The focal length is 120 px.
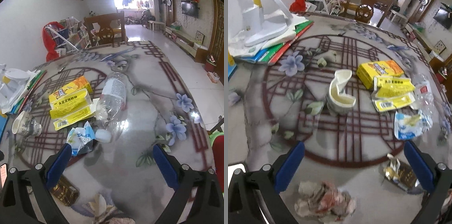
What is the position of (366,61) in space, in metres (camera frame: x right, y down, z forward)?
(0.079, -0.155, 0.347)

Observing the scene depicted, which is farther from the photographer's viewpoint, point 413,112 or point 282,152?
point 413,112

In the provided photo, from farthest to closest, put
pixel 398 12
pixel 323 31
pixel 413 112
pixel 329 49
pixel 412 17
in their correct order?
pixel 398 12 → pixel 412 17 → pixel 323 31 → pixel 329 49 → pixel 413 112

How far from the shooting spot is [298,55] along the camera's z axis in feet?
0.98

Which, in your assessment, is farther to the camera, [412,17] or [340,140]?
[412,17]

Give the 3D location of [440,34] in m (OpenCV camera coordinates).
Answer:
(2.427, -1.920, 1.777)

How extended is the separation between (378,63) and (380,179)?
0.919 feet

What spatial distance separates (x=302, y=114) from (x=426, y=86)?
0.32m

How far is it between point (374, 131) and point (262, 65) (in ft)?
1.06

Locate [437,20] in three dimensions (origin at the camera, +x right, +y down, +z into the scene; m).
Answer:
(2.465, -2.415, 1.704)

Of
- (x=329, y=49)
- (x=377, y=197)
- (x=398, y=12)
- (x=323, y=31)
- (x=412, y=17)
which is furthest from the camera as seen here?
(x=398, y=12)

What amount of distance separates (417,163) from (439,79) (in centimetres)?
265.7

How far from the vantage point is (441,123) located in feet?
1.00

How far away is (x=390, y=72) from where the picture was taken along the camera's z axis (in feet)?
0.95

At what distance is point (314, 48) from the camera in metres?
0.33

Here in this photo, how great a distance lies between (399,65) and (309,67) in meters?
0.32

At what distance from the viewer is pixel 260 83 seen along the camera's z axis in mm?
235

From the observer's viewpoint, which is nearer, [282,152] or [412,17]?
[282,152]

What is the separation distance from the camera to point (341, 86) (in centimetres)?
19.3

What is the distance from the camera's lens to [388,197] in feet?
0.59

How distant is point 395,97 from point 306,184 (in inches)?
10.30

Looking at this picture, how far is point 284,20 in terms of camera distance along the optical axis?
11.48 inches

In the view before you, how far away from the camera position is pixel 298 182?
170 millimetres
